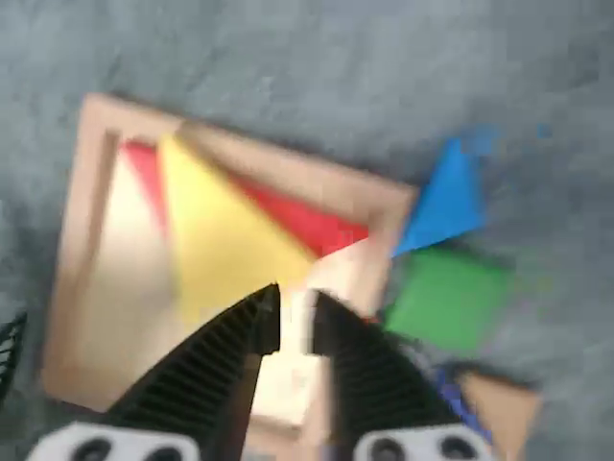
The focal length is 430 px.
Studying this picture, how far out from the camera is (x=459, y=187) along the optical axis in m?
0.153

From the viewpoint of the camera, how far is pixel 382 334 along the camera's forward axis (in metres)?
0.104

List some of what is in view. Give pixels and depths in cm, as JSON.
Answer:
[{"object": "green square", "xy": [446, 299], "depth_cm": 16.3}, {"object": "yellow triangle", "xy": [222, 241], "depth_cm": 16.1}, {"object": "red triangle", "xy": [307, 221], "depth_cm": 15.8}, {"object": "square wooden tray", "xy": [82, 212], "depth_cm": 16.6}, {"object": "blue triangle", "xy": [446, 197], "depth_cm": 15.4}]

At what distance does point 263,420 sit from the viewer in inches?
7.17

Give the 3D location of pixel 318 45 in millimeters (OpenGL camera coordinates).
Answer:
(6, 62, -152)

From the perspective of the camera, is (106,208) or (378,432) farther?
(106,208)

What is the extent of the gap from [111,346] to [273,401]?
0.072 m

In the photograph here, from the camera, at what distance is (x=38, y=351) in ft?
0.621

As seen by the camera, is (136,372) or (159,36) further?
(136,372)

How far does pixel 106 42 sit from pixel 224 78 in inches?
1.73

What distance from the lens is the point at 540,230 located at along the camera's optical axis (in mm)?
163

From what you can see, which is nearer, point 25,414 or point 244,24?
point 244,24

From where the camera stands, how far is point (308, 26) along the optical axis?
0.151 meters

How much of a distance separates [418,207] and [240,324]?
0.269 ft

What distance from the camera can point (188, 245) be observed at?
163 millimetres

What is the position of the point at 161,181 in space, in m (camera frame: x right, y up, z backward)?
(-0.051, 0.016, -0.159)

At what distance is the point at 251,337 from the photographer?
10.3 centimetres
